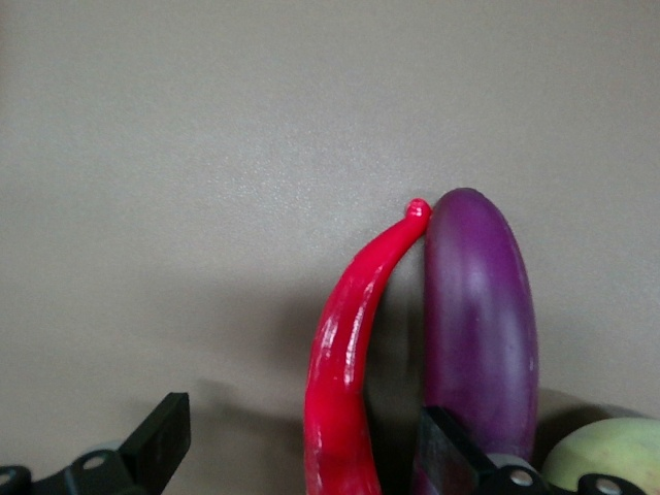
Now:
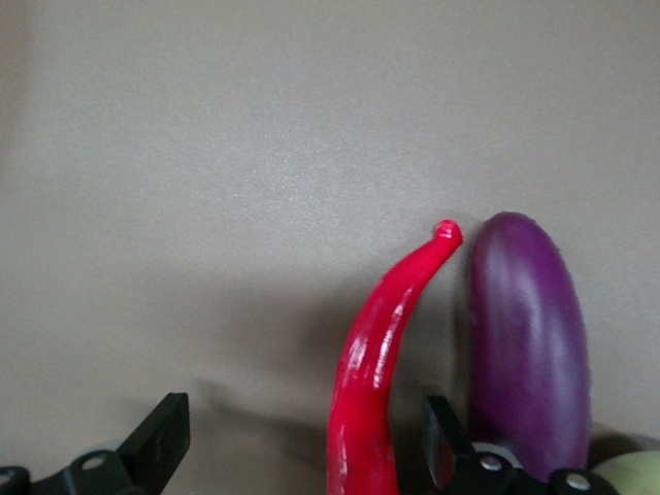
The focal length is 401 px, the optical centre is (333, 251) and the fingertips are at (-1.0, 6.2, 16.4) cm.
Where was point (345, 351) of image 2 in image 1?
[317, 333]
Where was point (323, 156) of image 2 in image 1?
[294, 140]
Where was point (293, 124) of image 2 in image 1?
[263, 109]
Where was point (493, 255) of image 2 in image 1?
[446, 232]
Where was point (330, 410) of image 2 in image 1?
[304, 398]
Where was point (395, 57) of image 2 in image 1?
[362, 40]
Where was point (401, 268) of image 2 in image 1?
[371, 249]
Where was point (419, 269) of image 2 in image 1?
[389, 249]
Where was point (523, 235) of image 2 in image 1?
[474, 211]
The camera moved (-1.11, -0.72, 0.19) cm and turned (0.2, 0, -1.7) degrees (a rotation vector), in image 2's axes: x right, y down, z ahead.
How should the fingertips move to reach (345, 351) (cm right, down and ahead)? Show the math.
Same point in image 1: (317, 333)
Lens distortion: small
Corrected for the turn = (317, 333) rotated by (-0.2, 0, 1.7) degrees = (315, 334)
Parallax in x = 315 - 345 = -30 px
Pixels from centre = 315 - 333 = -18 px
Depth = (focal length × move right - pixels from centre × move ahead) / parallax = (401 × (-1.11) - (-18) × 0.19) / (-30) = (-445.11 - (-3.42)) / (-30) = -441.69 / (-30) = 14.7 cm
Right of the camera = (x - centre x) × depth / focal length = (345 - 333) × 14.7 / 401 = 0.4 cm
Down from the camera = (y - centre y) × depth / focal length = (351 - 251) × 14.7 / 401 = 3.7 cm
Offset = (right, down, depth) - fingertips = (0.4, 3.7, 14.7) - (-1.0, 6.2, 16.4) = (1.4, -2.5, -1.7) cm
Between the fingers? no
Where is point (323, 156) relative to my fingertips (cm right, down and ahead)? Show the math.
Same point in image 1: (294, 140)
Lens distortion: small
Corrected for the turn = (294, 140) rotated by (-0.2, 0, 1.7) degrees = (297, 140)
Parallax in x = 297 - 323 = -26 px
Pixels from centre = 297 - 333 = -36 px
Depth = (focal length × move right - pixels from centre × move ahead) / parallax = (401 × (-1.11) - (-36) × 0.19) / (-26) = (-445.11 - (-6.84)) / (-26) = -438.27 / (-26) = 16.9 cm
Right of the camera = (x - centre x) × depth / focal length = (323 - 333) × 16.9 / 401 = -0.4 cm
Down from the camera = (y - centre y) × depth / focal length = (156 - 251) × 16.9 / 401 = -4.0 cm
Offset = (right, down, depth) - fingertips = (-0.4, -4.0, 16.9) - (-1.0, 6.2, 16.4) = (0.6, -10.2, 0.5) cm
Between the fingers? no
